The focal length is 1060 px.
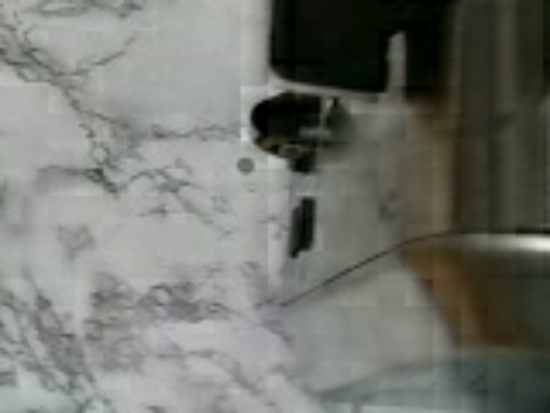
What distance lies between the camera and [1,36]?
368 millimetres

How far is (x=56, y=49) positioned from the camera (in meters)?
0.371

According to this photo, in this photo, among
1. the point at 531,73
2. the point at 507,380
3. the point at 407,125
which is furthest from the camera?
the point at 507,380

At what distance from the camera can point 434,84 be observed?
222 millimetres

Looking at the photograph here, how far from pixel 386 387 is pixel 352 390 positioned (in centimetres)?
1.7

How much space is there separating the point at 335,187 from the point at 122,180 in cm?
11.0

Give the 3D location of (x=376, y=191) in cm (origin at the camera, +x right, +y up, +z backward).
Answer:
(2.3, 0.4, -24.1)

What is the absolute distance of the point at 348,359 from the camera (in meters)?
0.279

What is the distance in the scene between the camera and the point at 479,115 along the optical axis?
8.32 inches

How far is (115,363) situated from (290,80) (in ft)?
0.543

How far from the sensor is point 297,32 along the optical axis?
21.7 centimetres

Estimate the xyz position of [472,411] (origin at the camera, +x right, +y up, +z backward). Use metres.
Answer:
(0.064, -0.066, -0.350)

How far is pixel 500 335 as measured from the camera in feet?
0.684

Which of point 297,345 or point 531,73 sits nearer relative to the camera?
point 531,73

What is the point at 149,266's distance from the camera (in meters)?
0.361

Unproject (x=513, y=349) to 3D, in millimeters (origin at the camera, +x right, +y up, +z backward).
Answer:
(47, -28, -209)

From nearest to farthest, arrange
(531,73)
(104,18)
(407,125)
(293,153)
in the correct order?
(531,73) < (407,125) < (293,153) < (104,18)

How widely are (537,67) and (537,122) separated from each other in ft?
0.035

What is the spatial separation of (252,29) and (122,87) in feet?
0.172

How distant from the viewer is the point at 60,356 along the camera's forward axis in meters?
0.351

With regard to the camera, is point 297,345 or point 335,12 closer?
point 335,12

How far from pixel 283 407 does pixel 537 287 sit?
0.174 metres

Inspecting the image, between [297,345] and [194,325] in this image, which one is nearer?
[297,345]
